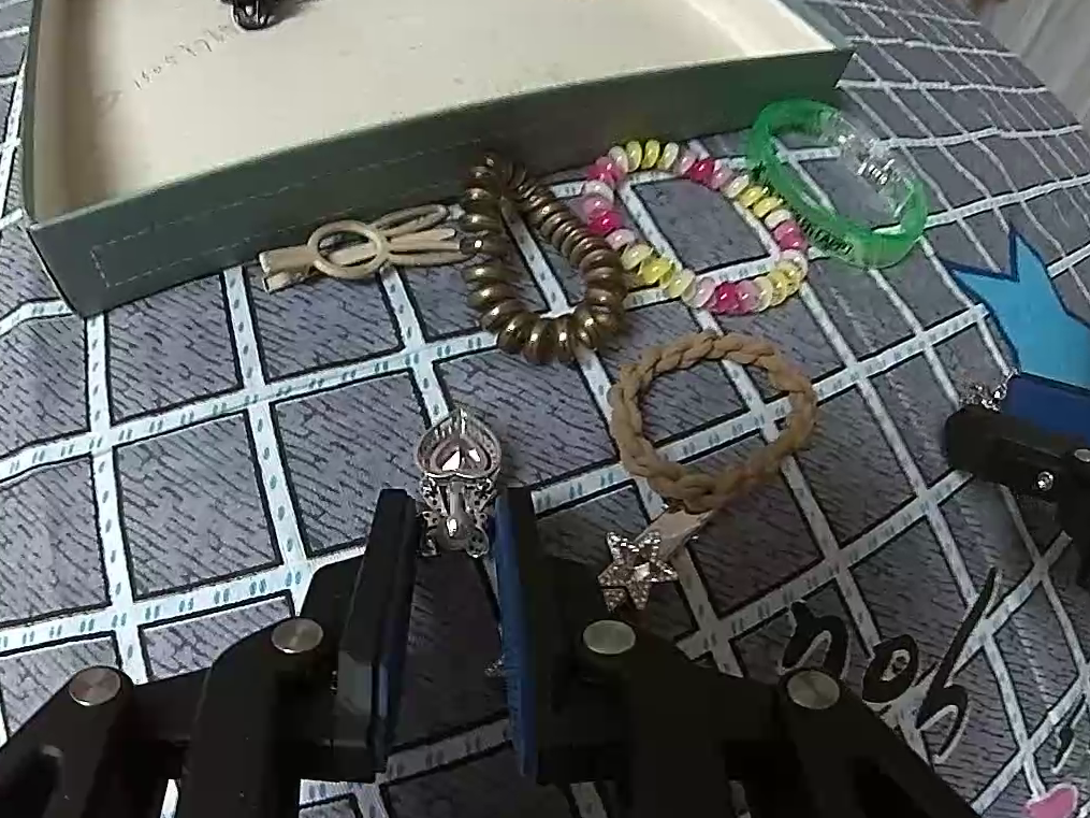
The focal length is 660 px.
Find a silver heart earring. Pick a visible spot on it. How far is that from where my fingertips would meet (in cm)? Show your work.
Where the fingertips would meet: pixel (456, 513), depth ≈ 13.1 cm
Silver heart earring: pixel (456, 487), depth ≈ 13.6 cm
Ahead = object depth - fingertip depth = 13.6 - 13.1 = 0.5 cm
Right of the fingertips ≈ 0.0 cm
Down from the fingertips ≈ -0.4 cm
Total distance = sqrt(ahead^2 + right^2 + down^2) = sqrt(0.5^2 + 0.0^2 + (-0.4)^2) = 0.6 cm
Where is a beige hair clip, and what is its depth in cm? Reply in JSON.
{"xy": [354, 247], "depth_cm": 17.0}
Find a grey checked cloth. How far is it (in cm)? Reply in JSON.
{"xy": [22, 422], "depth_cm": 13.6}
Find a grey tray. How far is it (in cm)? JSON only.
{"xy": [276, 231], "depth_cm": 16.3}
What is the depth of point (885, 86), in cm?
27.2
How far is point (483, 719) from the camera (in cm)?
11.4
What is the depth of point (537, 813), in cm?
10.3
